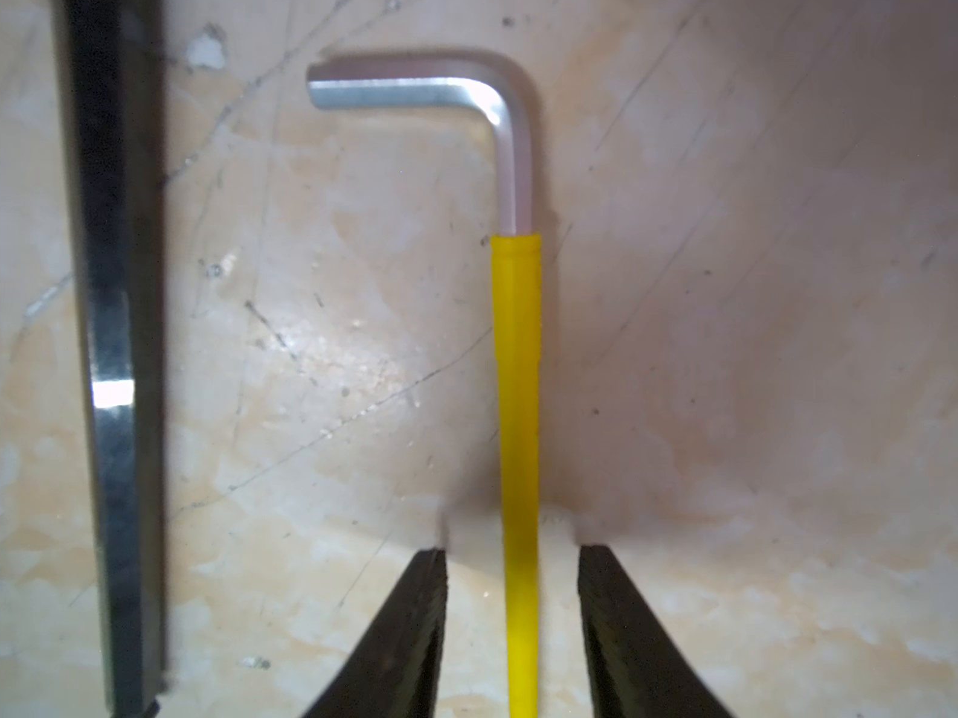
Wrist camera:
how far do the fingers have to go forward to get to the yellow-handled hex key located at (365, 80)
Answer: Something like 19 millimeters.
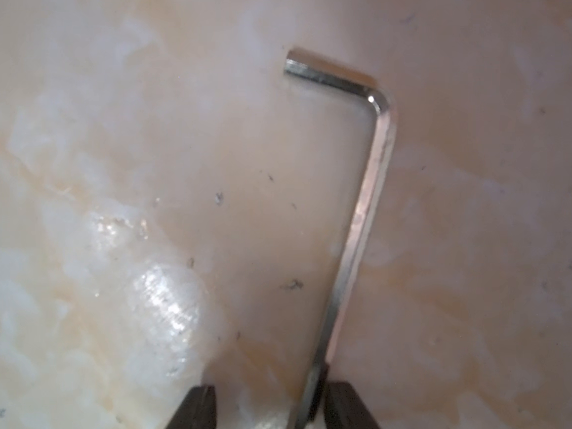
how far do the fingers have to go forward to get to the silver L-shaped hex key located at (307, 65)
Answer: Something like 31 millimeters.
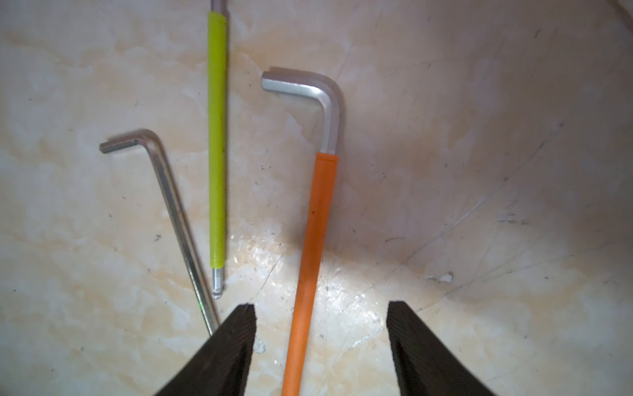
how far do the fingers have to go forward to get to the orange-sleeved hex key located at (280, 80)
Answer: Something like 62 millimeters.
